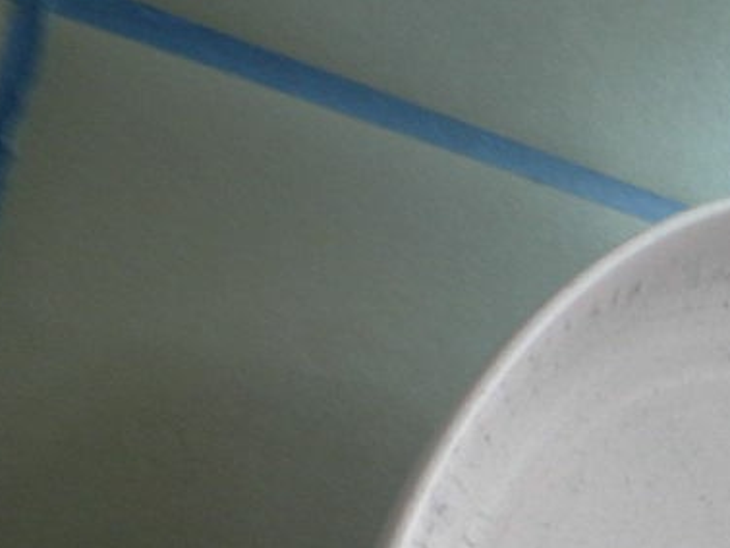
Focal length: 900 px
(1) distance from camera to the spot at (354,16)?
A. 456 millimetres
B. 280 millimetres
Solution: B
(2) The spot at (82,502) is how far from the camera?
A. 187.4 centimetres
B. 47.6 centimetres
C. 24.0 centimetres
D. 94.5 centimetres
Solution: C
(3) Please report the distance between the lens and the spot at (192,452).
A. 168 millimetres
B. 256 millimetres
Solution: B
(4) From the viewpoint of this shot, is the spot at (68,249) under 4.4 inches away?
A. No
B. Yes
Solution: A
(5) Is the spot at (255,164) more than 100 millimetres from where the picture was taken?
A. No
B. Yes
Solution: B
